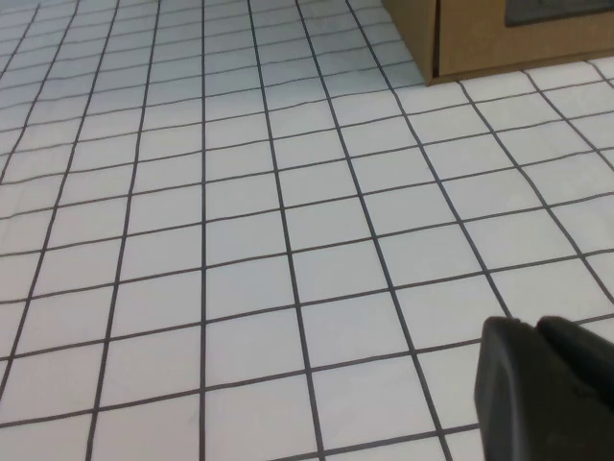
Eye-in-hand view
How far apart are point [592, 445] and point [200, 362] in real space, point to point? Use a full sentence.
The 3D distance between point [592, 445] and point [200, 362] comes to 8.7 inches.

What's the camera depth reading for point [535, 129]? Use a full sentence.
The image puts point [535, 129] at a depth of 14.9 inches.

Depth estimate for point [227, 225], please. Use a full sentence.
The distance from the camera to point [227, 225] comes out to 13.5 inches.

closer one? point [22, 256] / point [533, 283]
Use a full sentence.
From the camera's viewpoint, the closer of point [22, 256] and point [533, 283] is point [533, 283].

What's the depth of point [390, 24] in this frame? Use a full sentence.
Judging by eye, point [390, 24] is 20.5 inches from the camera.

